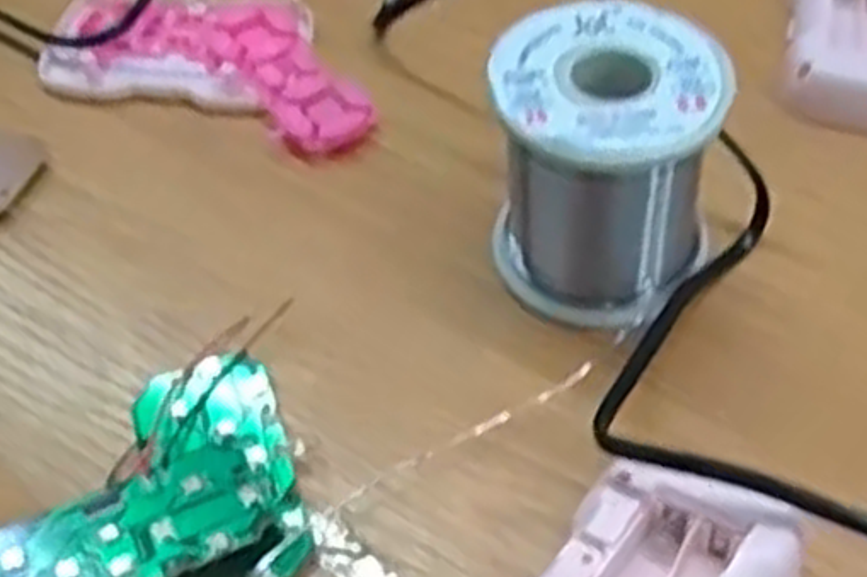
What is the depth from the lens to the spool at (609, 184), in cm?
32.9
